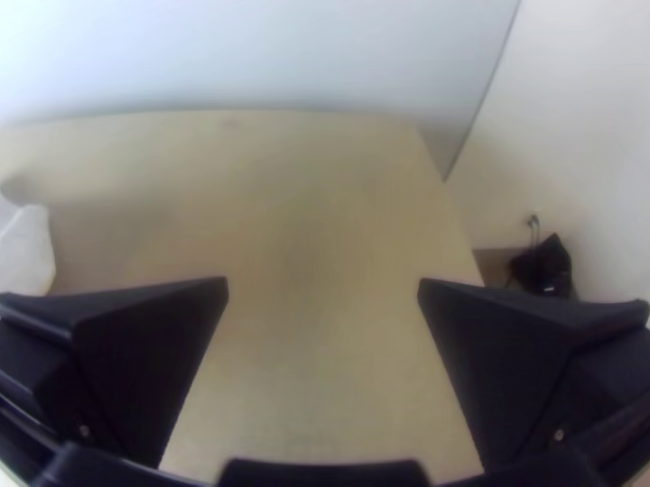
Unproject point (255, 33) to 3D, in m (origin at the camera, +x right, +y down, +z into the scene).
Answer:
(-0.142, -0.413, 0.503)

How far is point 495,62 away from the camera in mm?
571

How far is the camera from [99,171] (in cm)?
35.0

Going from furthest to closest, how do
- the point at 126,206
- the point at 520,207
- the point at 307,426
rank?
the point at 520,207
the point at 126,206
the point at 307,426

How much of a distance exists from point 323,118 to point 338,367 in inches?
14.91

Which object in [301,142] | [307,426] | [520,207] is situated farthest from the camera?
[520,207]

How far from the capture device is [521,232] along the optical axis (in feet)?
3.918

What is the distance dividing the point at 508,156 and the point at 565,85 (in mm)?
305

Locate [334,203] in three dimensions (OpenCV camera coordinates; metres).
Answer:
(0.011, -0.048, 0.371)

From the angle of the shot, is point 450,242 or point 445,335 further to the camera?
point 450,242

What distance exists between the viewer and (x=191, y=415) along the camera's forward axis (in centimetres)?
21.7

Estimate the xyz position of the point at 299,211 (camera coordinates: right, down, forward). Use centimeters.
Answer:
(-3.0, -3.7, 35.8)

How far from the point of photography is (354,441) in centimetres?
22.4

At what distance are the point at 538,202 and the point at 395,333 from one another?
43.77 inches

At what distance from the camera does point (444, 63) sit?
581 mm

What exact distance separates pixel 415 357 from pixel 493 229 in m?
1.082

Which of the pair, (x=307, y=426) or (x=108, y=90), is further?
(x=108, y=90)

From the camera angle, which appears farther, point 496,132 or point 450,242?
point 496,132

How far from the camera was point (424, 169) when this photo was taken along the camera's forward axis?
0.429 metres

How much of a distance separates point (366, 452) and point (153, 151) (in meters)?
0.451

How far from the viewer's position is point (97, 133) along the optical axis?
15.61 inches

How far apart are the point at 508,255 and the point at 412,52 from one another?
46.68 inches

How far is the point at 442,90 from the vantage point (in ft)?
2.111
